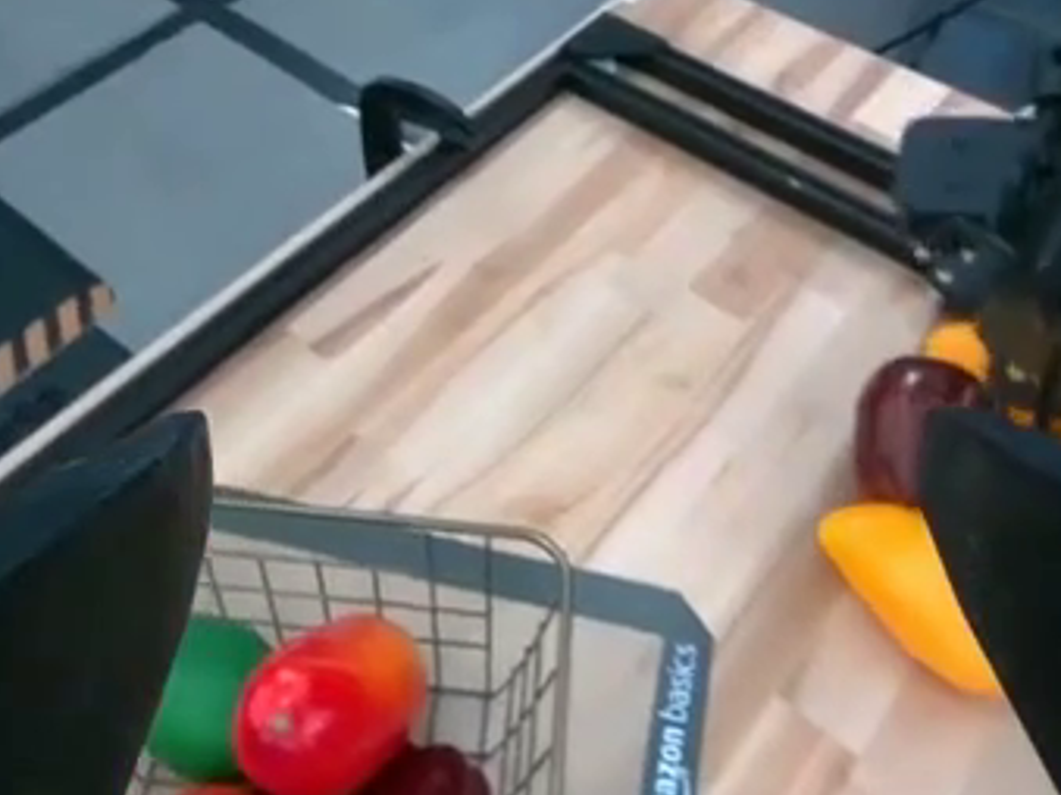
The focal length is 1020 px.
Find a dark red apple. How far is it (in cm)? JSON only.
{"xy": [918, 383], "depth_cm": 53.1}
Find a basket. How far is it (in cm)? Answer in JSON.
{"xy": [308, 564], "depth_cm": 53.3}
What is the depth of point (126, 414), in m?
0.590
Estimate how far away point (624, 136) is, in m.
0.752
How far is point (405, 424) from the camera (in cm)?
59.1
